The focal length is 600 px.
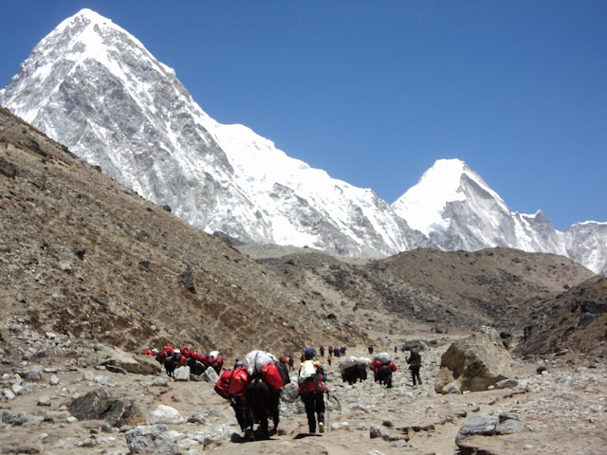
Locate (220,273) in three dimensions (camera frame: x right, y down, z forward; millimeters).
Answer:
(-5315, 2946, 38125)

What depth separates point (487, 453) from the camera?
8773 millimetres

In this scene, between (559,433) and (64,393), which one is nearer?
(559,433)

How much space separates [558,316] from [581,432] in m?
26.2

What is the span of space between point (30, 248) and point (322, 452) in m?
19.0

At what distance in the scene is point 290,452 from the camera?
8.64 meters

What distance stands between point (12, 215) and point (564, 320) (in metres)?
27.5

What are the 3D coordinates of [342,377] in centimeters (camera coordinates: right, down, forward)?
(155, 591, 2341)

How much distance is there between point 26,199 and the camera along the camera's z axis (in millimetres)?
28812

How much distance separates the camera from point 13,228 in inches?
978

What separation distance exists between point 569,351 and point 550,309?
31670mm

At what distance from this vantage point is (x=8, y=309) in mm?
19031

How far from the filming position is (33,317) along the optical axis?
19.4 m

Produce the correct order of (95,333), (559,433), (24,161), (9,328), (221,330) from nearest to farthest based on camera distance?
1. (559,433)
2. (9,328)
3. (95,333)
4. (221,330)
5. (24,161)

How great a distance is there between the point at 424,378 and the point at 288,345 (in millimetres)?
11759

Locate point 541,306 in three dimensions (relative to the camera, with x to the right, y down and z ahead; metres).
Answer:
(27.96, 9.32, 70.06)

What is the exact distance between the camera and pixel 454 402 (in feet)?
48.7

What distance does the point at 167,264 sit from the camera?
3284 centimetres

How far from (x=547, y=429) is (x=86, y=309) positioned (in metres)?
17.1

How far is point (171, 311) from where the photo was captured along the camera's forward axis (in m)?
28.1

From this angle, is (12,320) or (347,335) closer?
(12,320)

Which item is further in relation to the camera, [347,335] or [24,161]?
[347,335]

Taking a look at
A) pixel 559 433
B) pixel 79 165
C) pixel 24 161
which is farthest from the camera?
pixel 79 165
